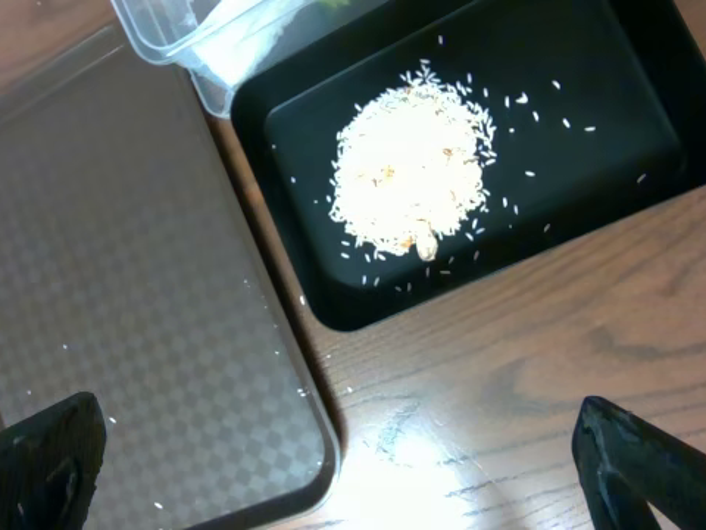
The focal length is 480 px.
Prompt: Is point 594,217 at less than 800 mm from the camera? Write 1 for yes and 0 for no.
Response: 1

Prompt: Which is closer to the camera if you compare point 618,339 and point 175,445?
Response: point 618,339

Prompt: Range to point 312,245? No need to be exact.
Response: approx. 355 mm

